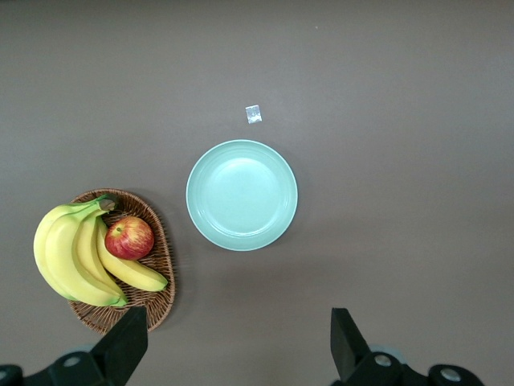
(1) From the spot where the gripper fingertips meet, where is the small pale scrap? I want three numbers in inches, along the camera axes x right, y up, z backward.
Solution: (0.1, 8.2, -15.6)
